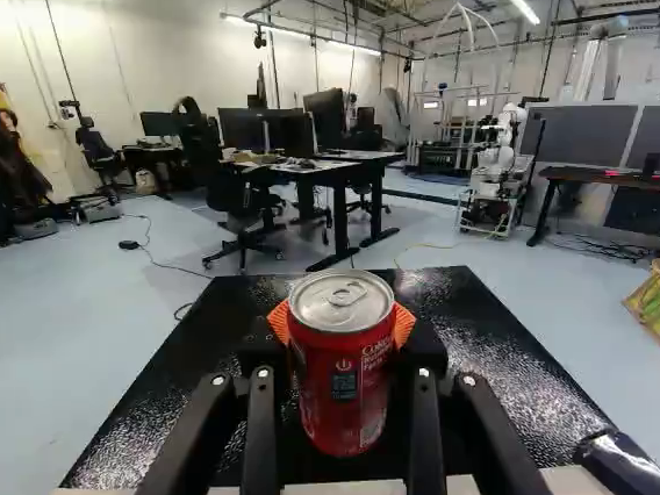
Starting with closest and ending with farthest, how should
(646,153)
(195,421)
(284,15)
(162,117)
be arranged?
(195,421)
(646,153)
(162,117)
(284,15)

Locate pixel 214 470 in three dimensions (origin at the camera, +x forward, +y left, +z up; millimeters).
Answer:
(107, 46, -89)

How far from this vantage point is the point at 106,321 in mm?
1736

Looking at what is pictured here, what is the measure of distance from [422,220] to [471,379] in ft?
11.229

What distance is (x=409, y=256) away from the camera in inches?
95.84

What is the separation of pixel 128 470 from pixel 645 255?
3518 millimetres

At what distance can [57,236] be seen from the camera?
327.3 cm

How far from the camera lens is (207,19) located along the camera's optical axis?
4.930m

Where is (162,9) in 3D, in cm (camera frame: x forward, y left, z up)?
(456.2, 262.5, 372.1)

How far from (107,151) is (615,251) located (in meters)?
7.053

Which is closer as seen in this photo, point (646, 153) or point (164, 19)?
point (646, 153)

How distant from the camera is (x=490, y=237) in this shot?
9.029ft

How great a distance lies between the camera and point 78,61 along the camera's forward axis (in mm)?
4179

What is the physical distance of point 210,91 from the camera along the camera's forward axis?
5326 millimetres

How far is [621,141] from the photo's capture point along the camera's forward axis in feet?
7.662

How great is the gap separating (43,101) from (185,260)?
12.881 feet

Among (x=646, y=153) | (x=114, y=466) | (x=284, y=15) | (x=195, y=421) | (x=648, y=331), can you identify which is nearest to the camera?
(x=195, y=421)

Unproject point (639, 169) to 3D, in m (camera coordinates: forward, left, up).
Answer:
(2.327, -2.784, 0.710)

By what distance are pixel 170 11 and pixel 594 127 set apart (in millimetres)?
6009

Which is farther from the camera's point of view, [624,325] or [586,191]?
[586,191]

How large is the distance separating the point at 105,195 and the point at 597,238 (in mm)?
5951

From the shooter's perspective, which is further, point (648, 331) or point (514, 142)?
point (514, 142)

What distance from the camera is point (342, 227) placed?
2.335m
